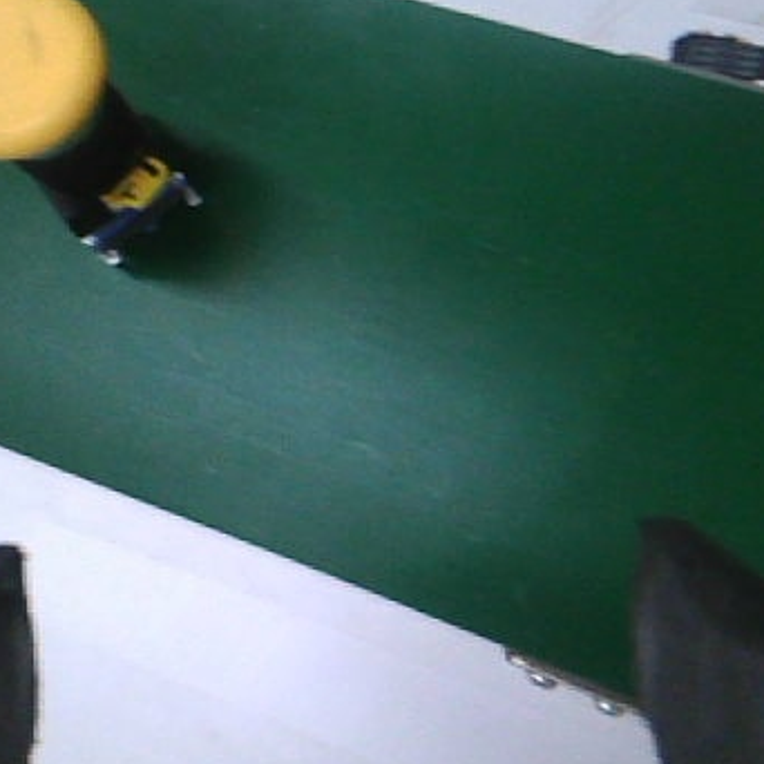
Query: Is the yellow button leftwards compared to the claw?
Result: yes
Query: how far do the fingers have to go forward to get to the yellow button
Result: 116 millimeters.
